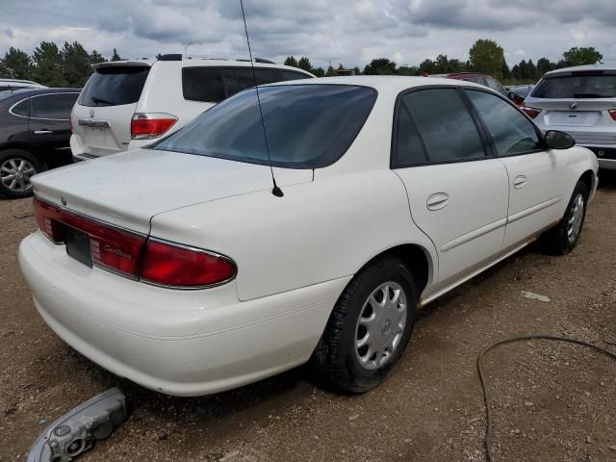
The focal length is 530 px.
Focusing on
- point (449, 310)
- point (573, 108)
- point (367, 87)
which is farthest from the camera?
point (573, 108)

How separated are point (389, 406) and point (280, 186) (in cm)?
120

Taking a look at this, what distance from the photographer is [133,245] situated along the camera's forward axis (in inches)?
78.3

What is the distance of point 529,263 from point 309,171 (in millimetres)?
2908

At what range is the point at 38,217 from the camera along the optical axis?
2617mm

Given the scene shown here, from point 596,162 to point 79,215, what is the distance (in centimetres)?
445

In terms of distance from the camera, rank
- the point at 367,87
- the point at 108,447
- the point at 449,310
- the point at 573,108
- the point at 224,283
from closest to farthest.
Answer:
the point at 224,283 → the point at 108,447 → the point at 367,87 → the point at 449,310 → the point at 573,108

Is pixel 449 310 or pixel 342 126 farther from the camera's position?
pixel 449 310

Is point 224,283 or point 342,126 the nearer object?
point 224,283

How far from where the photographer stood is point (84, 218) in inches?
87.0

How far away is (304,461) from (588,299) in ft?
8.49

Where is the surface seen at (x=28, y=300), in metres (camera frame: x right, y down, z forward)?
(-2.01, 0.50, 3.79)

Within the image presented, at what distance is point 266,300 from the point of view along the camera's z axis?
2010mm

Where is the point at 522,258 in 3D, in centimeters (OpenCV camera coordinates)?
(186, 24, 458)

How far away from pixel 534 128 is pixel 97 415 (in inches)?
137

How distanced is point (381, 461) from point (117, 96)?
4961mm

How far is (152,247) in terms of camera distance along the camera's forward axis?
76.3 inches

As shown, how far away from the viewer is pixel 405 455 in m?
2.21

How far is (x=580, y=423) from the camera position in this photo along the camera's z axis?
240 cm

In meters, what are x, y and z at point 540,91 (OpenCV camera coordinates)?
(3.27, -1.96, 7.45)

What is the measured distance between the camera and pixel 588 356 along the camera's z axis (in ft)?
9.75

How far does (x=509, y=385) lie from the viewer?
8.84 feet

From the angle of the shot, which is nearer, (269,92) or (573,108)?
(269,92)
